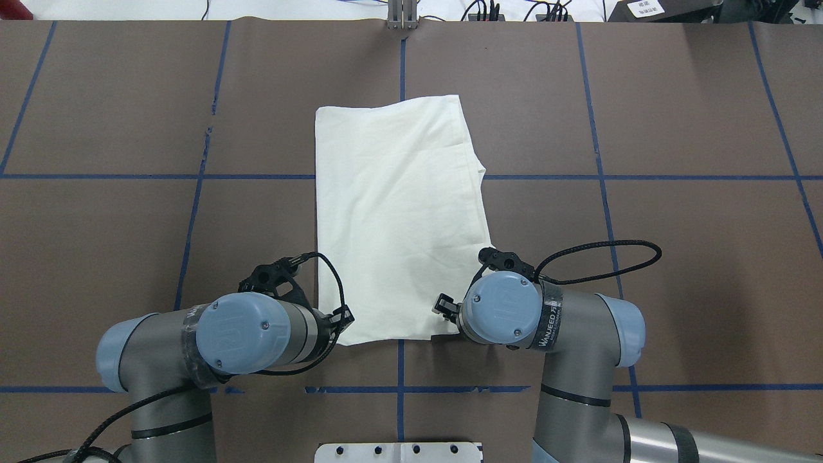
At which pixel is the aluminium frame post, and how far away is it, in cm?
(402, 15), 99.3 cm
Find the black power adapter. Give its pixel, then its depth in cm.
(621, 11), 113.1 cm
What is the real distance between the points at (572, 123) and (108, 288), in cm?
95.7
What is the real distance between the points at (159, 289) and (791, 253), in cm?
118.5
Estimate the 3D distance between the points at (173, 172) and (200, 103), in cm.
16.6
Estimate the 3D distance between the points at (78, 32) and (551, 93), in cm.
107.5
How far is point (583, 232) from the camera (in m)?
0.86
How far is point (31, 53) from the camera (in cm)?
99.2
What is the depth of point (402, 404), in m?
0.75
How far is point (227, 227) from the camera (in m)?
0.86
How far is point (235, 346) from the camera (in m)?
0.41
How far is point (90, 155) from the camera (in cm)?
90.7
